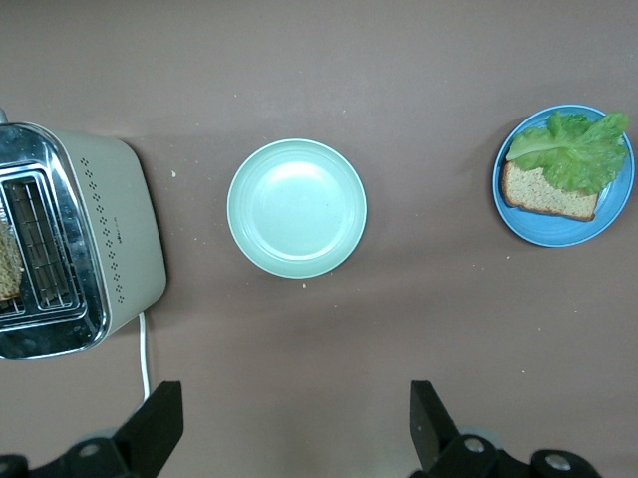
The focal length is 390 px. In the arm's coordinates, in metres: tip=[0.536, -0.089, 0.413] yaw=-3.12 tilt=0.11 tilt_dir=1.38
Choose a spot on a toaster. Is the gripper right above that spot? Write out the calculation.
Toaster: at (83, 269)
Spot straight below the gripper: (321, 229)
Gap right in the picture: about -0.247 m
Gap up in the picture: about -0.009 m
Picture right, in the arm's axes = (cos(yaw), sin(yaw)) = (cos(-3.12), sin(-3.12)) = (-1.000, -0.022)
Picture up, in the arm's axes = (-sin(yaw), cos(yaw)) = (0.022, -1.000)
Move = gap right * picture right + gap up * picture up = -0.247 * (-1.000, -0.022) + (-0.009) * (0.022, -1.000) = (0.247, 0.014) m
Goal = tip + move = (0.536, -0.089) + (0.247, 0.014) = (0.783, -0.075) m
Distance to move = sqrt(0.247^2 + 0.014^2) = 0.247 m
Lined up (within 0.02 m)? 0.247 >= 0.02, so no
